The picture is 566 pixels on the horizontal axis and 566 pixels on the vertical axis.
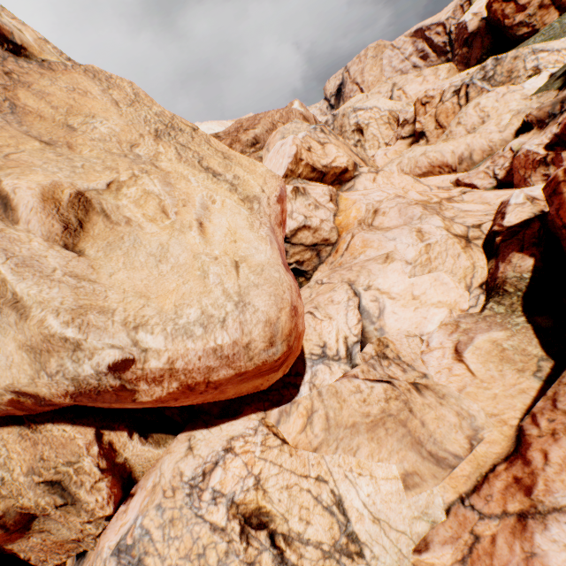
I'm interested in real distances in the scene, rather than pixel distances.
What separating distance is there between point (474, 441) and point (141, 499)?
837 cm

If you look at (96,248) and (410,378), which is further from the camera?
(410,378)

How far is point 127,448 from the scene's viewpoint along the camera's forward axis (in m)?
7.64

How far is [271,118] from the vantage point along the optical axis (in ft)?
76.8

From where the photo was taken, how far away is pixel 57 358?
3.95m

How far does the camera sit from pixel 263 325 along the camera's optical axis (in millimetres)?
4996

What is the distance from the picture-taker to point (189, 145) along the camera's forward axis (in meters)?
9.98

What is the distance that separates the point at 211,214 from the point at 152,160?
3227 millimetres

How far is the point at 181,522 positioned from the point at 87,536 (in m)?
3.12

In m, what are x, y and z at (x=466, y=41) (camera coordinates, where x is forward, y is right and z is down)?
(63.38, 41.09, -54.17)

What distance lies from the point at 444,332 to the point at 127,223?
32.5 ft

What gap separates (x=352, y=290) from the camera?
35.0ft

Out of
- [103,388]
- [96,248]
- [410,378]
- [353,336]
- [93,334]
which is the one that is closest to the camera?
[93,334]

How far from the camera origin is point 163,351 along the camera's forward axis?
4.28m

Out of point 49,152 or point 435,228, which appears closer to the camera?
point 49,152

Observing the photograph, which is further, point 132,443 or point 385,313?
point 385,313

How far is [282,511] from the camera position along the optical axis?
6.43 m

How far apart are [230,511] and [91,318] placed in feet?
16.7

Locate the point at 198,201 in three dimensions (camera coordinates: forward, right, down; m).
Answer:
(7.41, -2.21, -2.14)

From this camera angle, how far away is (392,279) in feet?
35.1

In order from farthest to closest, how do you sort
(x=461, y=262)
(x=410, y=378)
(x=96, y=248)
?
(x=461, y=262)
(x=410, y=378)
(x=96, y=248)

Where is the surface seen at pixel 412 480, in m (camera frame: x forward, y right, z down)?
(7.30, 3.34, 5.10)

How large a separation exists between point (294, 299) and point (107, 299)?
3.41m
